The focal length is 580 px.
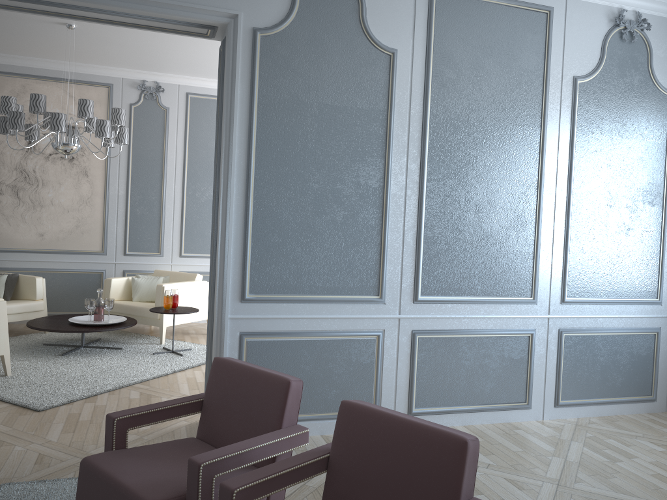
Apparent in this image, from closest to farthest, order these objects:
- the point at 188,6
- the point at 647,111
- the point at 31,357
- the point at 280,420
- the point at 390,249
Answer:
the point at 280,420 → the point at 188,6 → the point at 390,249 → the point at 647,111 → the point at 31,357

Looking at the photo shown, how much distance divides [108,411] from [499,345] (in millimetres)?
2387

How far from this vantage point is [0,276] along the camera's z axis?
214 inches

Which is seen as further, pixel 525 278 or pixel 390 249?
pixel 525 278

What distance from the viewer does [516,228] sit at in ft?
11.7

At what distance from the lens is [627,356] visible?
3848mm

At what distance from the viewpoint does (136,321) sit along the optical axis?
202 inches

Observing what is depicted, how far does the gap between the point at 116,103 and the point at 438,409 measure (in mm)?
4770

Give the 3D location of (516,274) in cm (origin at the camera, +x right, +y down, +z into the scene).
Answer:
(113, 21, 356)

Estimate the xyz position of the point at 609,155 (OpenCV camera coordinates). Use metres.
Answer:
(1.79, -0.54, 3.74)

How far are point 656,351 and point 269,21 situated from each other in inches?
129

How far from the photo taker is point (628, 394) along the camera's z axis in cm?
386

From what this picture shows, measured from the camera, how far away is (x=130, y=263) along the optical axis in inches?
249

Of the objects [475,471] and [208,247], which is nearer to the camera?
[475,471]

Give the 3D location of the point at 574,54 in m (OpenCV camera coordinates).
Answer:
(1.51, -1.17, 3.63)

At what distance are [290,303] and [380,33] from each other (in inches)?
62.3

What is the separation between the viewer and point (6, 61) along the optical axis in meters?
5.88

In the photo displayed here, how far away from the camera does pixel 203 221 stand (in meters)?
6.54

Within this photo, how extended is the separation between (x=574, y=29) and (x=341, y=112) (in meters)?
1.65

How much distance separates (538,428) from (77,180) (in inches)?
200

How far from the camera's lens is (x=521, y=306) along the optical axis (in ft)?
11.8

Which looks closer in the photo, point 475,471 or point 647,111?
point 475,471

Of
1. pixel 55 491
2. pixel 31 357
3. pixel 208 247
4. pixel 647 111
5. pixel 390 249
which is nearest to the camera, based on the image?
pixel 55 491
